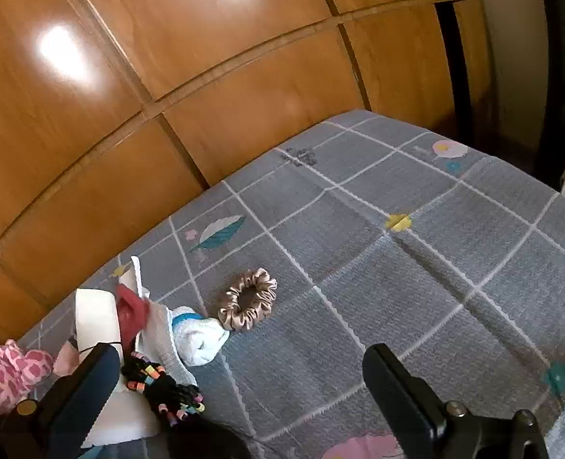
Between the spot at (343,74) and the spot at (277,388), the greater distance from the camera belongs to the spot at (343,74).
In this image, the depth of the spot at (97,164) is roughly thirty-nine centimetres.
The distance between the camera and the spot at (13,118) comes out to twenty-eight centimetres.
